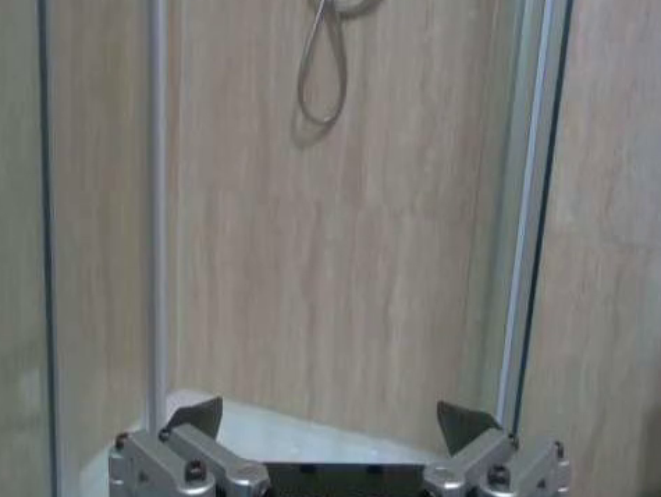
the spot at pixel column 381, row 41 depth (from camera): 109 cm
the spot at pixel column 603, row 368 depth value: 105 cm
lens-to-spot at pixel column 273, row 393 distance: 120 cm
the spot at pixel column 352, row 144 depth from viewpoint: 112 cm
